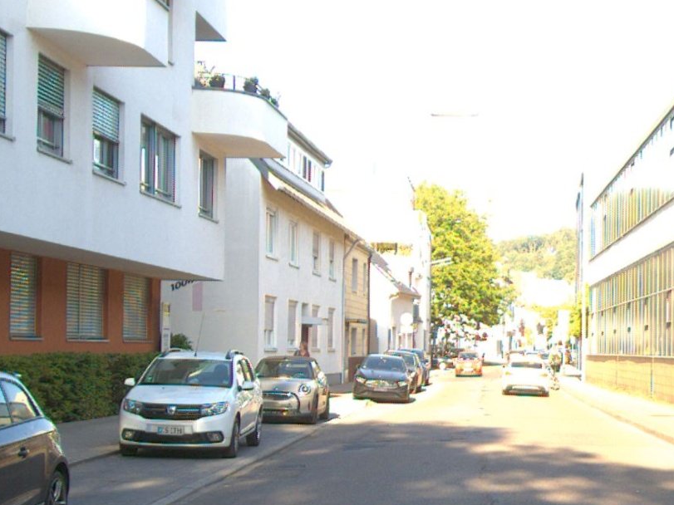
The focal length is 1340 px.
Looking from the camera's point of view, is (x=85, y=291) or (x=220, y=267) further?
(x=220, y=267)

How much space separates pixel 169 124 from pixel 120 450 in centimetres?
1136

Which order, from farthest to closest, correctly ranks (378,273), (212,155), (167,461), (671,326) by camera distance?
(378,273) → (671,326) → (212,155) → (167,461)

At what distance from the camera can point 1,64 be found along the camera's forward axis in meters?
21.8

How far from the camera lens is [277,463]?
63.7 feet

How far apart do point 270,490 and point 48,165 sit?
9542 millimetres

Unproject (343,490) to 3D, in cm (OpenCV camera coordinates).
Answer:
(7, 260, 1536)

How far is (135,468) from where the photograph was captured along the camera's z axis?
60.6 ft

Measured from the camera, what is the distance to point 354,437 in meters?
25.2

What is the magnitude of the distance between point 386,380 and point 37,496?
31.4 m

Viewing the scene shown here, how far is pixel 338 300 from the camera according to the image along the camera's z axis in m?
56.4

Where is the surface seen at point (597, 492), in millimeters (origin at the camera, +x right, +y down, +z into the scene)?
(2991, 2631, 15152)

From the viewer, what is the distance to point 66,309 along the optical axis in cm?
2849

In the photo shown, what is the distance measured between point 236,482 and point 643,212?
31.7m

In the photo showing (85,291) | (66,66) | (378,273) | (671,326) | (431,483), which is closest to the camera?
(431,483)

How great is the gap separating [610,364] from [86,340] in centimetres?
2976

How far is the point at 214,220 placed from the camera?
114 feet

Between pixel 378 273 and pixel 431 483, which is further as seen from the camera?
pixel 378 273

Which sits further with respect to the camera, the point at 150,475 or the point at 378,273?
the point at 378,273

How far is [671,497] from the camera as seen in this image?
48.2ft

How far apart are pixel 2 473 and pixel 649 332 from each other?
36.1 m

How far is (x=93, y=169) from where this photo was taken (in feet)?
83.9

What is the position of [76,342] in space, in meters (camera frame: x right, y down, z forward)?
(-5.44, 1.83, 28.98)
